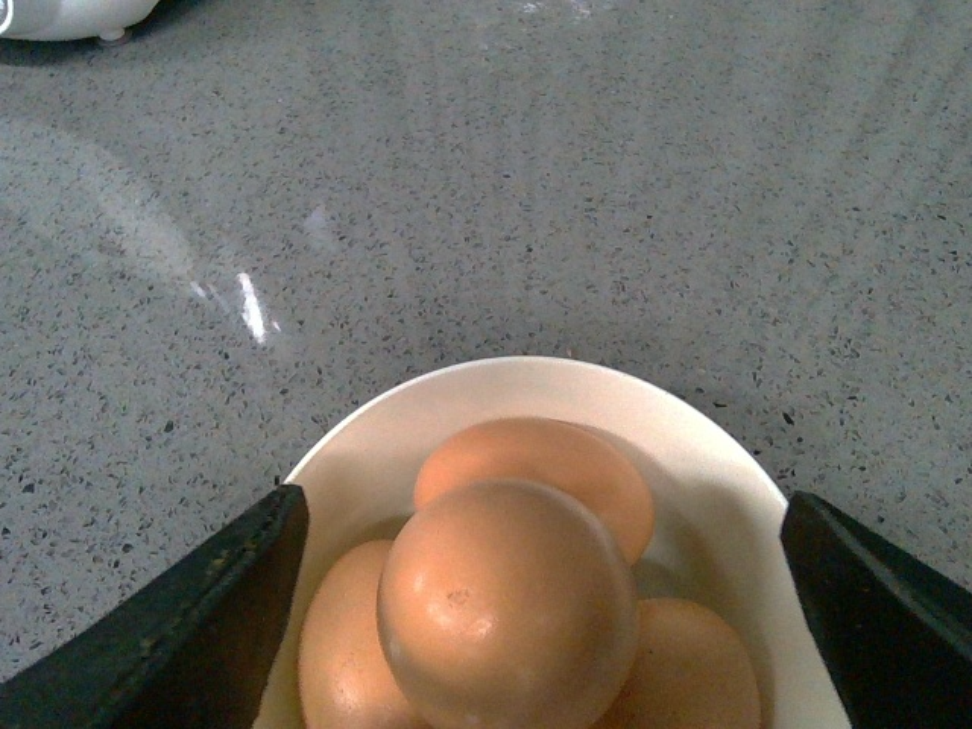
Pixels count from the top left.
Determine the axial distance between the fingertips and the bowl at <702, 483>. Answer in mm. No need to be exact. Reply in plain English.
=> Estimated 28 mm.
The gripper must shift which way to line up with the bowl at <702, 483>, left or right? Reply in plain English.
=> I'm going with right.
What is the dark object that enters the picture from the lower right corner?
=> It is one of the dark fingers of the gripper.
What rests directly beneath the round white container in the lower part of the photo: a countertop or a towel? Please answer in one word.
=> Countertop
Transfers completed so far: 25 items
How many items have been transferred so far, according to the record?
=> 25 items
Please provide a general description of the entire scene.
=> A white bowl holding several brown eggs sits on a speckled grey surface, with one egg resting on top of the others. Two dark gripper fingers extend in from the lower left and lower right. Part of a white object is visible in the upper left corner.
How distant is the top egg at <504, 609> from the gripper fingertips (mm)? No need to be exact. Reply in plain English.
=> I estimate 21 mm.
